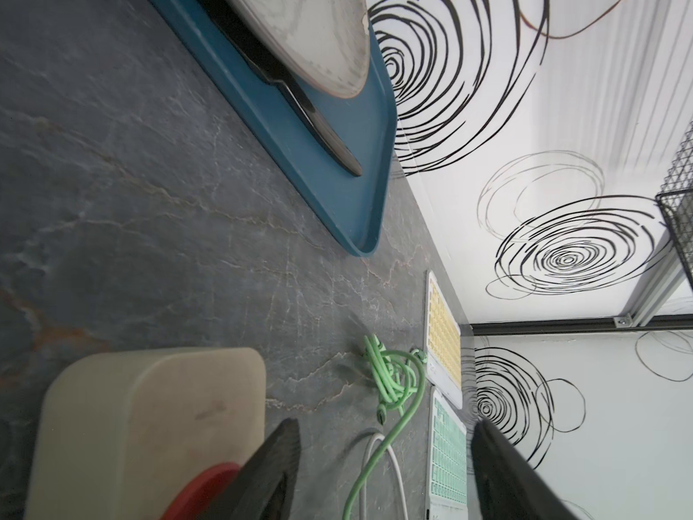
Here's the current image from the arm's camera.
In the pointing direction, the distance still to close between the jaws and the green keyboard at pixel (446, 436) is 8.2 inches.
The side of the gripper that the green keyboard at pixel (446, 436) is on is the right.
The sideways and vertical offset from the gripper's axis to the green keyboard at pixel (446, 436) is 3.4 inches to the right and 12.4 inches down.
